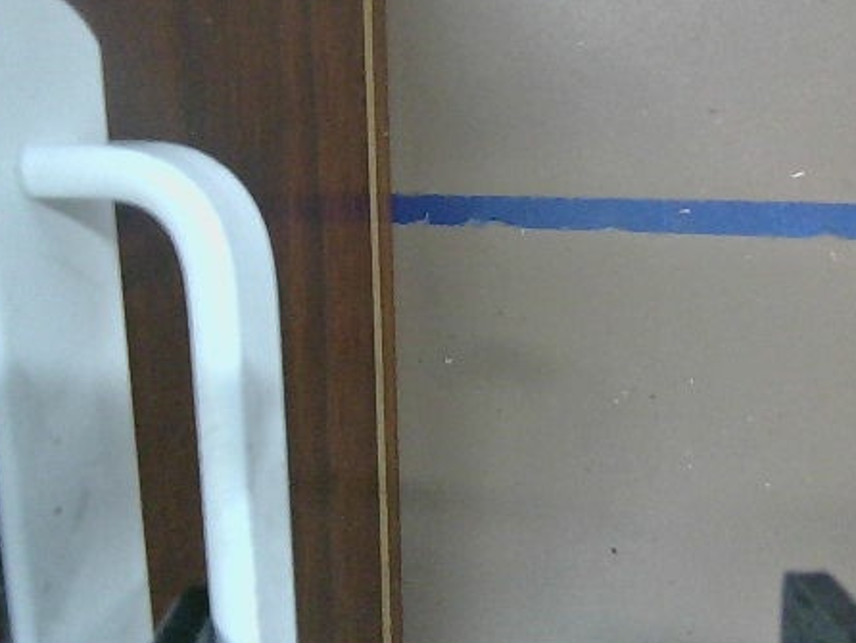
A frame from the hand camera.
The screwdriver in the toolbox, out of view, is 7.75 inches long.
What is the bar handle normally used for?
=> Gripping to pull something open
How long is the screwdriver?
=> The screwdriver is 7.75 inches long.
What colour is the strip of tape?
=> The strip of tape is blue.
From the wrist cam's point of view, where is the white bar handle at (235, 384) relative to the gripper's aim, horizontally and vertically, in cm?
=> left 3.9 / up 4.7
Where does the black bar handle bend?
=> Near its top, but it's white, not black
